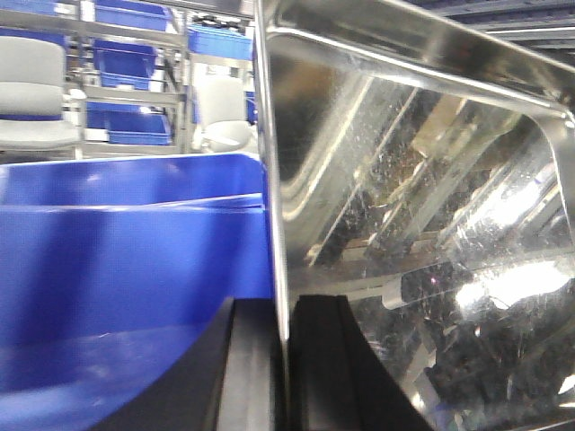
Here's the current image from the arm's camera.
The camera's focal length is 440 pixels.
### Does the blue crates at pixel 118,260 appear closer to the camera than point 505,167 in this picture?
1: No
2: Yes
1

### Does point 109,265 or point 340,213 sit farther from the camera?
1: point 109,265
2: point 340,213
1

### Could you estimate how far point 86,342 is from the camera?
1: 170 cm
2: 94 cm
3: 52 cm
4: 306 cm
3

